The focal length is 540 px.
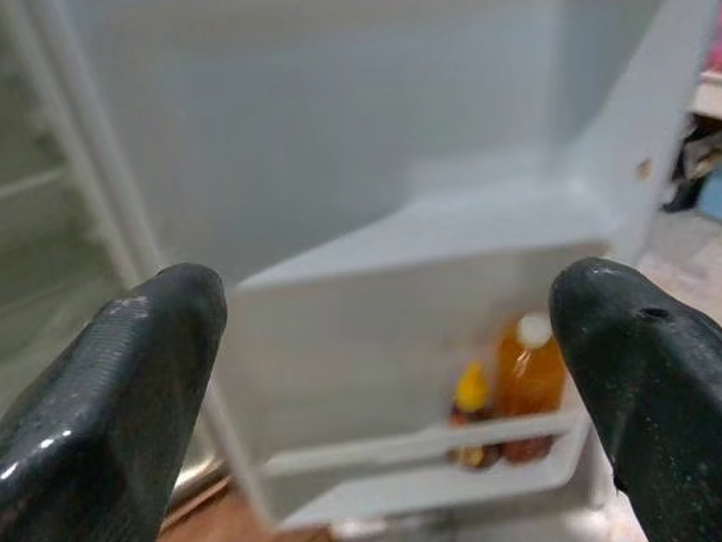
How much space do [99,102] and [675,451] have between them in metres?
0.303

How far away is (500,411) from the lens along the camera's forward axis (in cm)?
56.8

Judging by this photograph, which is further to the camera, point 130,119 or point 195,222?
point 195,222

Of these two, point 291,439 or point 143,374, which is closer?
point 143,374

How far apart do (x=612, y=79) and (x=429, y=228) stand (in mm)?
163

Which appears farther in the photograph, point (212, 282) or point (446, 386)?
point (446, 386)

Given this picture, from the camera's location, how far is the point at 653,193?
0.368 meters

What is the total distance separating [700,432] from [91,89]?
30.4cm

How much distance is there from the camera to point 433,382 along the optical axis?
21.99 inches

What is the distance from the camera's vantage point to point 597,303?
0.087m

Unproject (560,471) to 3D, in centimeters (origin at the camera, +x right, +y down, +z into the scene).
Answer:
(22.1, 22.3, 60.1)

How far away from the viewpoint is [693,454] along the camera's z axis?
65 mm

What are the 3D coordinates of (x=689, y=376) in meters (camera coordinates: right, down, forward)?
(0.040, 0.013, 0.066)

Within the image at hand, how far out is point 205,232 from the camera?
377 millimetres

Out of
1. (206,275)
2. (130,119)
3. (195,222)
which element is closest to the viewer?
(206,275)

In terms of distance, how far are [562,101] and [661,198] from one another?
9.9 cm

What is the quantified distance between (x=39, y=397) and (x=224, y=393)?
1.314ft

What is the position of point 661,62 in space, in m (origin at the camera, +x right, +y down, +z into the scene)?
(0.187, -0.130, 0.333)

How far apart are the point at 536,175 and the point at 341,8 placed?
0.679 ft

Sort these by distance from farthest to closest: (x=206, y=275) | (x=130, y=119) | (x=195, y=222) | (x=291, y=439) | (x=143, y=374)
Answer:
(x=291, y=439) > (x=195, y=222) > (x=130, y=119) > (x=206, y=275) > (x=143, y=374)

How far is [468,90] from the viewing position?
1.240 feet

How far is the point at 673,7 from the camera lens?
31.2 centimetres

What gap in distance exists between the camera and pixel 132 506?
6.7 cm
